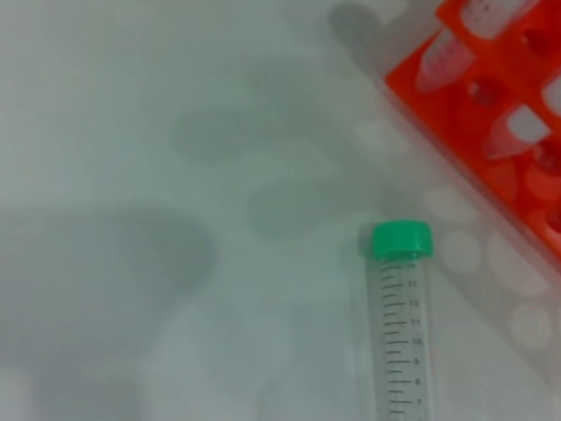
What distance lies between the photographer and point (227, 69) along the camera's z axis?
0.248m

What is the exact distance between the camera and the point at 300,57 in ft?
0.842

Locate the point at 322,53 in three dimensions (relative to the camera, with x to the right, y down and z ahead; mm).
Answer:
(17, -64, 260)

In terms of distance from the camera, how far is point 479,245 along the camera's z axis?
0.252 meters

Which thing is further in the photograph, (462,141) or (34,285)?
(462,141)

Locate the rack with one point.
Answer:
[557, 185]

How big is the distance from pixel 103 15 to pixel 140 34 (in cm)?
1.5

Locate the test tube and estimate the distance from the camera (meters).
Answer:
(400, 353), 0.224 meters

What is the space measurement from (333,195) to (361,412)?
3.05 inches

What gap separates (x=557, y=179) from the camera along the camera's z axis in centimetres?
25.6

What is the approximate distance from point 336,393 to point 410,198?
79 millimetres

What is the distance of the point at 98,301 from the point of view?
21.2cm

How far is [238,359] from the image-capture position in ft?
0.714

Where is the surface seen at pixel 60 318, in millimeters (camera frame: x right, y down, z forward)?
(-71, 35, 208)

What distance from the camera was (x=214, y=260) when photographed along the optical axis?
0.225m

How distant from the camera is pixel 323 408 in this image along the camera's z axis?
0.723 feet

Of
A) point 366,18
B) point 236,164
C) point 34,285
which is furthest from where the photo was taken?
point 366,18

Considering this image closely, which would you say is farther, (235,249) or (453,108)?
(453,108)

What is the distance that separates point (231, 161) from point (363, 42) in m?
0.079
